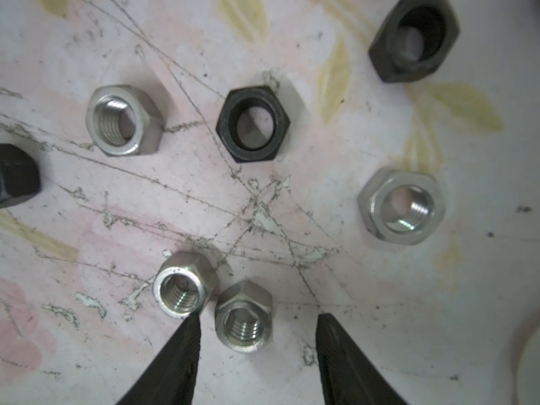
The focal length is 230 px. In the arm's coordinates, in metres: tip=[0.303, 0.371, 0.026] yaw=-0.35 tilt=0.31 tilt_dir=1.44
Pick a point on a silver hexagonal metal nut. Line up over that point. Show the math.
Silver hexagonal metal nut: at (243, 317)
Going straight down, the gripper lands at: (257, 329)
Offset right in the image: about -0.007 m
Offset up in the image: about 0.001 m
Image right, in the arm's axes = (cos(yaw), sin(yaw)) = (cos(-0.35), sin(-0.35)) = (0.939, -0.343)
Image up, in the arm's axes = (-sin(yaw), cos(yaw)) = (0.343, 0.939)
Move = offset right * image right + offset up * image up = -0.007 * (0.939, -0.343) + 0.001 * (0.343, 0.939) = (-0.006, 0.003) m
Target = tip + move = (0.303, 0.371) + (-0.006, 0.003) = (0.297, 0.374) m
Length of the move = sqrt((-0.006)^2 + 0.003^2) = 0.007 m
Already lined up (within 0.02 m)? 0.007 < 0.02, so yes
